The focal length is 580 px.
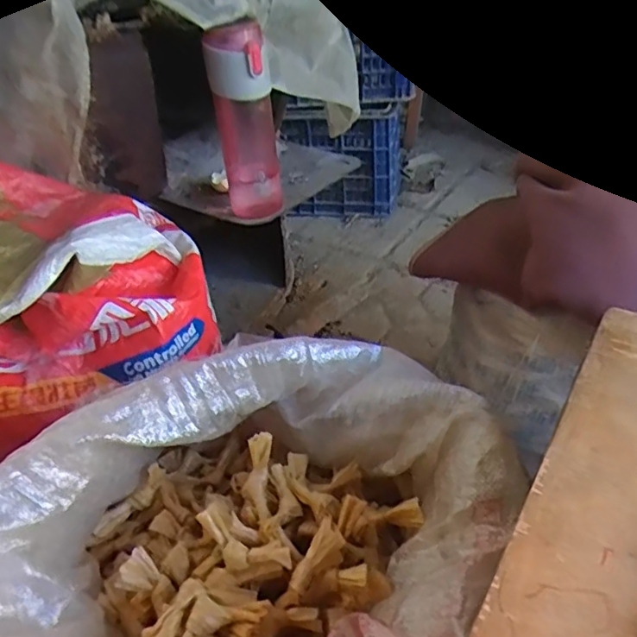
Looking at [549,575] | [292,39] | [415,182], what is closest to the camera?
[549,575]

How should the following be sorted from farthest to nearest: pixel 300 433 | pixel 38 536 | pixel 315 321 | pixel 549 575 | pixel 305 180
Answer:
pixel 315 321 > pixel 305 180 > pixel 300 433 > pixel 38 536 > pixel 549 575

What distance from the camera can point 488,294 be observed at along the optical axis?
698 millimetres

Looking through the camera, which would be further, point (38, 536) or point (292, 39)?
point (292, 39)

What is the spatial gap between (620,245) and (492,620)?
413mm

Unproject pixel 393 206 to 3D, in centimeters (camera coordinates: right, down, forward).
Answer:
(20.1, -30.0, 157.1)

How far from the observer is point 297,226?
5.063 feet

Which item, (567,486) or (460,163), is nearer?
(567,486)

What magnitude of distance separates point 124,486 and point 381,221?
1.163m

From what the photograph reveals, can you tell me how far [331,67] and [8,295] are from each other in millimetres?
602

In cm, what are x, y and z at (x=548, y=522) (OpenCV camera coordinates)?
(12.1, 10.7, 30.7)

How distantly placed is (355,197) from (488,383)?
932 millimetres

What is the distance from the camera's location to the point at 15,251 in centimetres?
59.8

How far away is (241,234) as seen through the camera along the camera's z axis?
52.86 inches

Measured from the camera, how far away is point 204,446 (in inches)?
24.04

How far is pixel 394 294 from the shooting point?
4.196 feet

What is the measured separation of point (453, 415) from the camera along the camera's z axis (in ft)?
1.431

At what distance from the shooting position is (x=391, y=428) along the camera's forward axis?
1.569 ft

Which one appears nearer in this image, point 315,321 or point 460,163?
point 315,321

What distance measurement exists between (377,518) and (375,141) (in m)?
1.153

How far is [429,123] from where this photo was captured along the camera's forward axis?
2.061 metres

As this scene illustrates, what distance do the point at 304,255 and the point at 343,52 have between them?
0.595m

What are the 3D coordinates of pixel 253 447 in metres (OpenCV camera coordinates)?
(-0.051, 0.101, 0.460)
